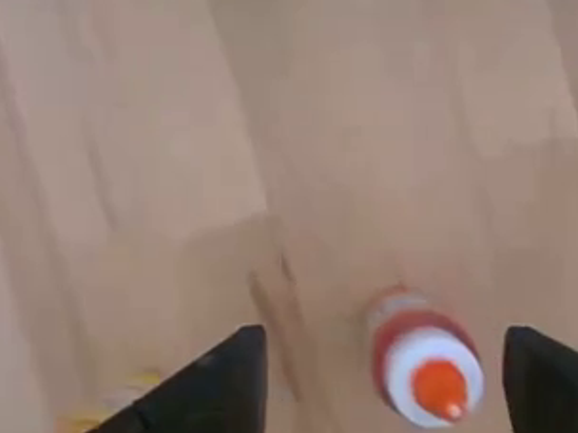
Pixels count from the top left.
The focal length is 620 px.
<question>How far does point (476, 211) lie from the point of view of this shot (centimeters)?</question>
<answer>About 26.4 cm</answer>
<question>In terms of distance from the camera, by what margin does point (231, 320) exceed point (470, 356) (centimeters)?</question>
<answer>About 9.4 cm</answer>
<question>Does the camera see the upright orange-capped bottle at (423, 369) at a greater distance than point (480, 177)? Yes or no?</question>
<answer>No</answer>
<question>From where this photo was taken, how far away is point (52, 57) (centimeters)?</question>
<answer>About 27.5 cm</answer>
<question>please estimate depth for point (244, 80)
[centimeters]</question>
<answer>About 27.1 cm</answer>
